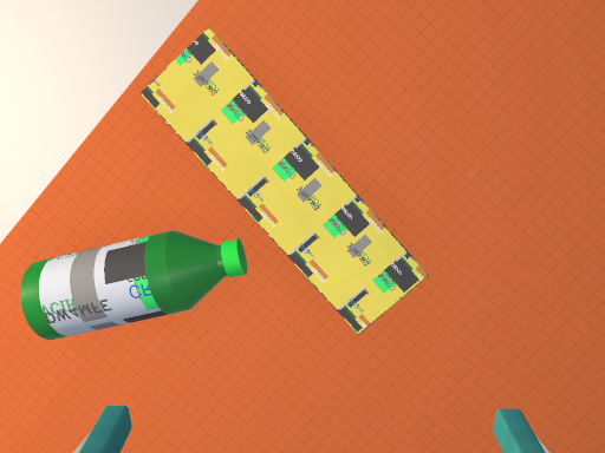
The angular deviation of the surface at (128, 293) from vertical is 82°.
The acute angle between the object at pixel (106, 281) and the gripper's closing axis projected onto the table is 13°.
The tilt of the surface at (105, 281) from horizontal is 14°.
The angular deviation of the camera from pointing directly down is 6°.
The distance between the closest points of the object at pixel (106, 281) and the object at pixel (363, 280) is 1 inch.
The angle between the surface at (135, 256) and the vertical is 50°.
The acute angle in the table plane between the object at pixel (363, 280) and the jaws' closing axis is 48°.
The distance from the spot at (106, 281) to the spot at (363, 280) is 8 inches.
